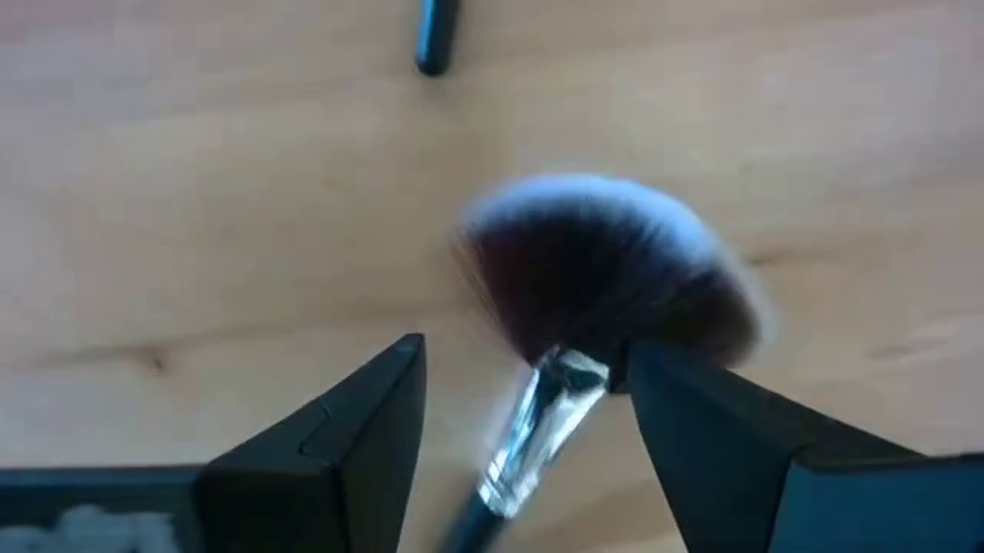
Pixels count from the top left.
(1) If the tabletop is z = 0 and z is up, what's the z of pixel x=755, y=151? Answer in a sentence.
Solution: Its height is 0.000 m.
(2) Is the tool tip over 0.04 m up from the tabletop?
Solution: No
